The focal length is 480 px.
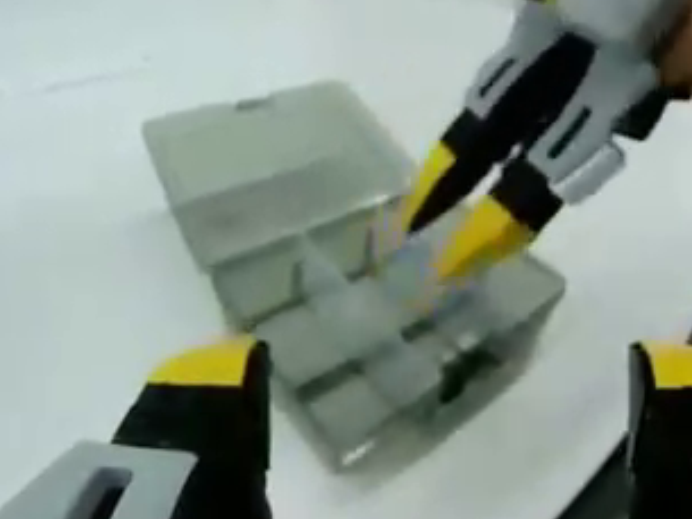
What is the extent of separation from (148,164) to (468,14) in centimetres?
72.7

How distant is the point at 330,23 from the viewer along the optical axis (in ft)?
2.26

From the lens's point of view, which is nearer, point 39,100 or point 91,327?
point 91,327

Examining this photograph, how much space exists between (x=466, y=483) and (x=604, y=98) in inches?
7.64

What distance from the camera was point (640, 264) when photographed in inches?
13.47

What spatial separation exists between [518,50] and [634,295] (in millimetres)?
218

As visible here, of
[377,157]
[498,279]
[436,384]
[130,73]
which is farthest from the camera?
[130,73]

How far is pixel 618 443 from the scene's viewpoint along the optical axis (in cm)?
23.3

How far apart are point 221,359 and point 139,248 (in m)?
0.24

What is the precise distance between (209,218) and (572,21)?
0.22 metres

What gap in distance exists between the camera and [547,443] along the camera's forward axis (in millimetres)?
236

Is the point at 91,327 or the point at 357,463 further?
the point at 91,327

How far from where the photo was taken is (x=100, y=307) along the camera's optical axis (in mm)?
277

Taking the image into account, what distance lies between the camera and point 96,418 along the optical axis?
0.23m

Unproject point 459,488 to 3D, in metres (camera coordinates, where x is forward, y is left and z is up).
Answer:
(0.219, -0.050, -0.118)

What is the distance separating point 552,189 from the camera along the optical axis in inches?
7.35

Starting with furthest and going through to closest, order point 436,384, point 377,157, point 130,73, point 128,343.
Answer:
point 130,73
point 377,157
point 128,343
point 436,384

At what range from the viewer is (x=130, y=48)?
55.7 cm

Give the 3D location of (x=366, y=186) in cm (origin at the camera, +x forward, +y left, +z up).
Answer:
(32.5, -1.4, 4.9)

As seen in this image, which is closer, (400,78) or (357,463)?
(357,463)

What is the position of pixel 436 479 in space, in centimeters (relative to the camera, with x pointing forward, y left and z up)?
(22.3, -3.9, -11.3)

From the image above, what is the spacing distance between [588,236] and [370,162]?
0.19m

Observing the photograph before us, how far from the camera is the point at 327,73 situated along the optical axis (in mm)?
548
